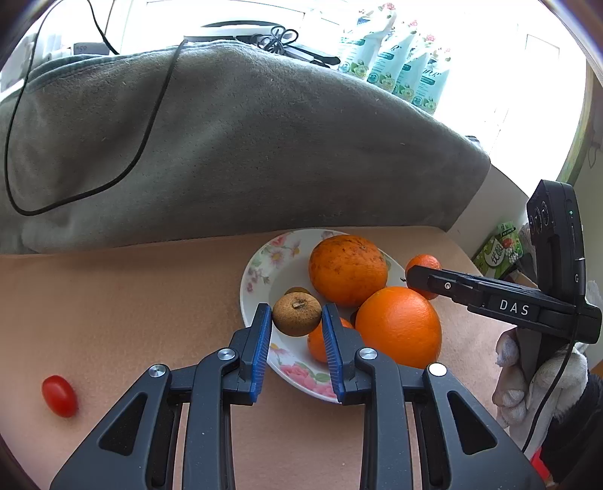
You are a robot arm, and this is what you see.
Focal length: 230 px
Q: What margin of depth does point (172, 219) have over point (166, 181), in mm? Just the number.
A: 24
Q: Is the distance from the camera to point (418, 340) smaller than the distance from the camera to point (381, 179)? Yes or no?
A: Yes.
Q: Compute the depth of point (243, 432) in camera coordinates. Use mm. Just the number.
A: 119
